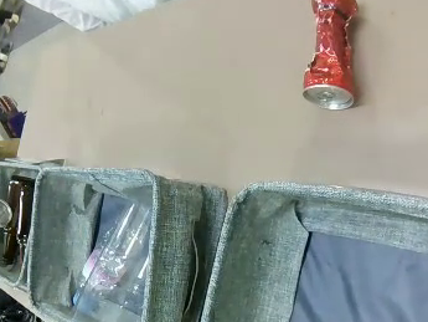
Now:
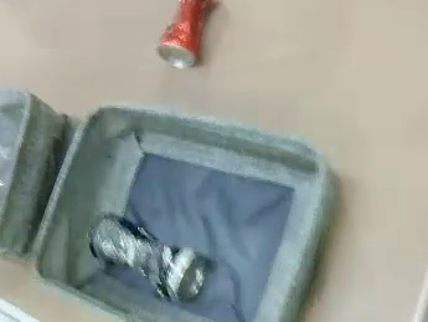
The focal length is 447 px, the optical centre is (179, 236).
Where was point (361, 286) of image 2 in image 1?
out of view
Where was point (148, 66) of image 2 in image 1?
[292, 110]
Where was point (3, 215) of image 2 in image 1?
out of view
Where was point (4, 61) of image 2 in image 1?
[117, 121]
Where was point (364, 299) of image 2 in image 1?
out of view
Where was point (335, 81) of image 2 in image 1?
out of view
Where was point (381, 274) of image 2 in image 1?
out of view
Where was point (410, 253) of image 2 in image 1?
out of view
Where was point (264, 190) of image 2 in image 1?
out of view
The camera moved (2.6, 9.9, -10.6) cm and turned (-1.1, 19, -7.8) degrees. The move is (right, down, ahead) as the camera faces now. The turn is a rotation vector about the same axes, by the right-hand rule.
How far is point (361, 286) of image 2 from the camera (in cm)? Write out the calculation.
Match in image 1: out of view, so can't triangulate
Depth ≈ 42.4 cm
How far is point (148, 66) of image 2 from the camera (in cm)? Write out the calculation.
Match in image 1: (292, 110)
Lens distortion: too large to triangulate
Depth ≈ 60.3 cm
